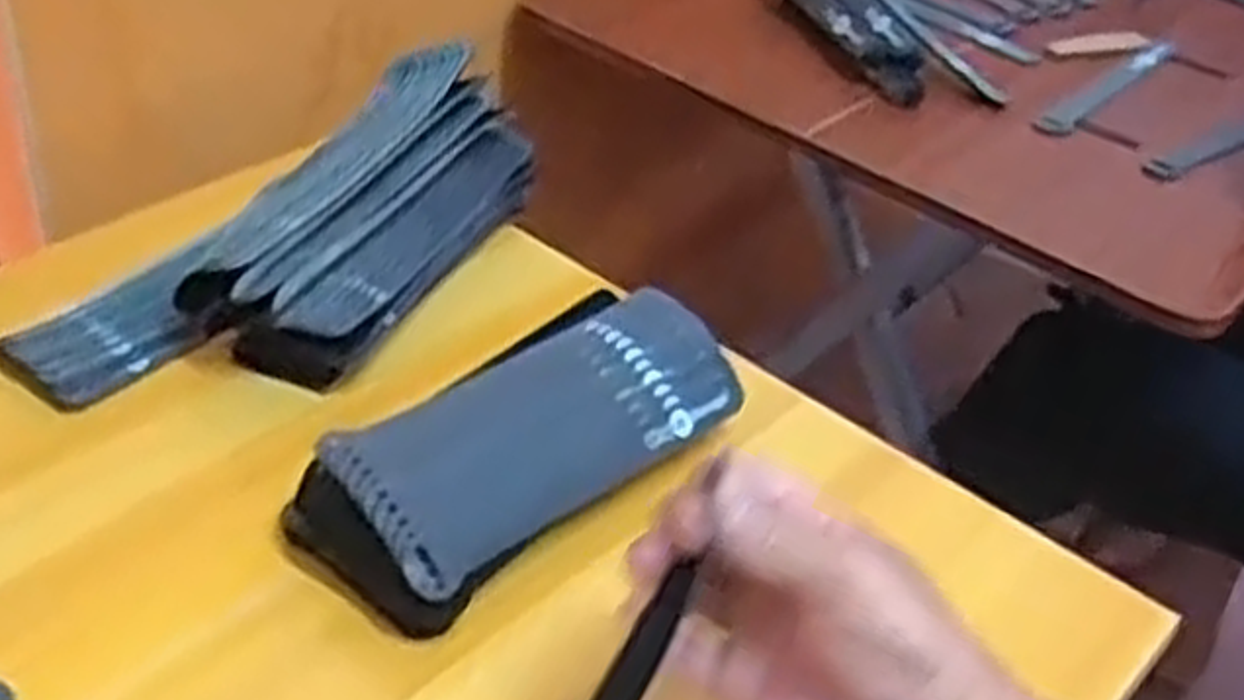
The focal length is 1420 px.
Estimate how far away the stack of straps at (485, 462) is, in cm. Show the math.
Opposite edges: (331, 574), (686, 308)
Physical size ≈ 20.4 cm
Size in pixels = √((686 − 331)² + (574 − 308)²) = 444 px
Depth = focal length × physical size ÷ size in pixels = 1420 × 20.4 ÷ 444 = 65.2 cm
